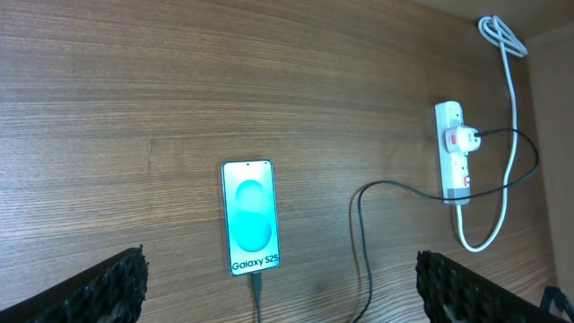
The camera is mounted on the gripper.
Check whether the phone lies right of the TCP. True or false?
False.

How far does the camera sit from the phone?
The camera is 383 millimetres from the phone.

